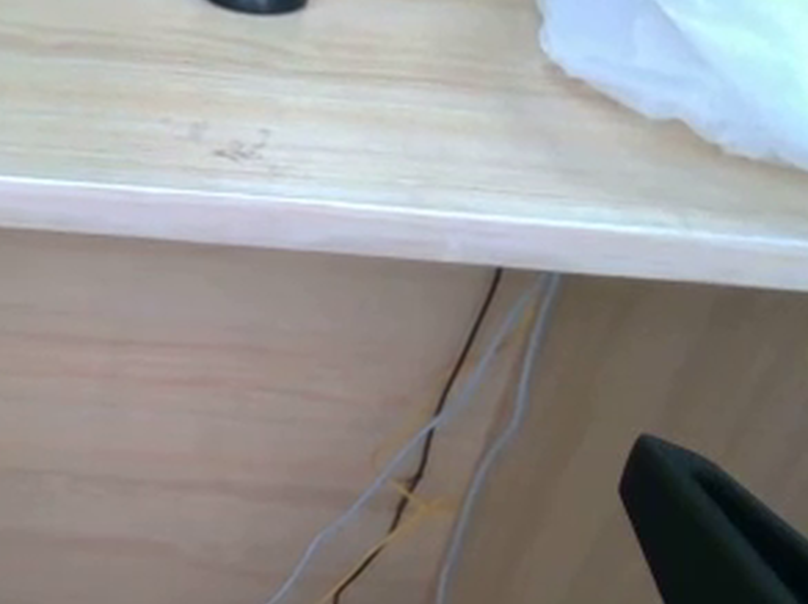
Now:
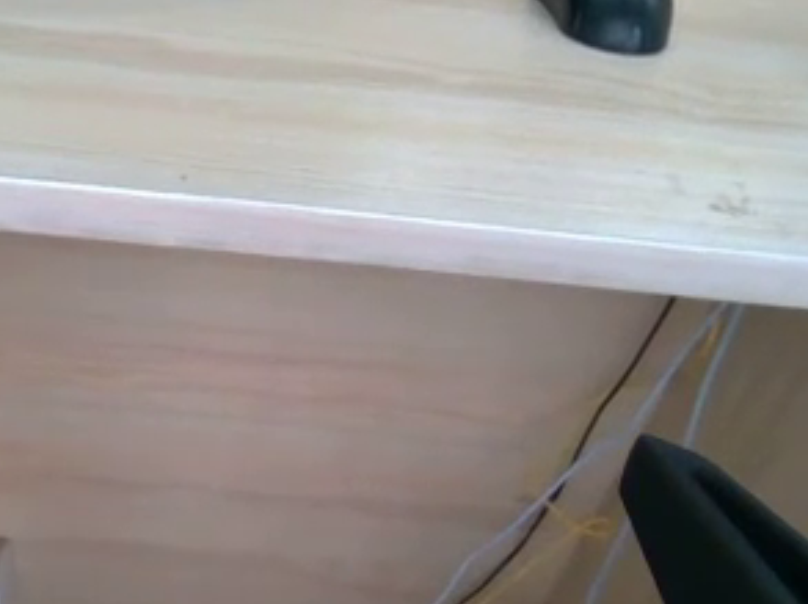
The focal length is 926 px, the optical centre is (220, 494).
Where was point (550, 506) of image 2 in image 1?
[402, 487]
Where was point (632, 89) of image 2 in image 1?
[219, 44]
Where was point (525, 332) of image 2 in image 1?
[360, 311]
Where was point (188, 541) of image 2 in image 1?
[62, 527]
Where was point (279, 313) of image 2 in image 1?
[113, 294]
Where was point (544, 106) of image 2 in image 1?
[101, 59]
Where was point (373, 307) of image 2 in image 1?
[205, 288]
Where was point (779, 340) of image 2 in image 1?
[590, 314]
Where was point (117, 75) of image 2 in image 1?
out of view
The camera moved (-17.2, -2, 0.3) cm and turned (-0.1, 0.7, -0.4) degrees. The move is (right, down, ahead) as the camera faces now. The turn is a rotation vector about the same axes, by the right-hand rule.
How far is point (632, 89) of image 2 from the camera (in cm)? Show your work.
Match in image 1: (219, 44)
Lens distortion: small
Corrected for the turn = (219, 44) rotated by (0.1, -0.7, 0.4) degrees = (211, 42)
Shift in x = 211 - 632 = -421 px
Pixels from centre = 211 - 220 = -9 px
Depth = (focal length * move right - pixels from centre * move ahead) / shift = (926 * (-17.2) - (-9) * 0.3) / (-421) = (-15927.2 - (-2.7)) / (-421) = -15924.5 / (-421) = 37.8 cm
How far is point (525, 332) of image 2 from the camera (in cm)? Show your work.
Match in image 1: (360, 311)
Lens distortion: small
Corrected for the turn = (360, 311) rotated by (0.1, -0.7, 0.4) degrees = (350, 311)
Shift in x = 350 - 525 = -175 px
Pixels from centre = 350 - 220 = 130 px
Depth = (focal length * move right - pixels from centre * move ahead) / shift = (926 * (-17.2) - 130 * 0.3) / (-175) = (-15927.2 - 39) / (-175) = -15966.2 / (-175) = 91.2 cm
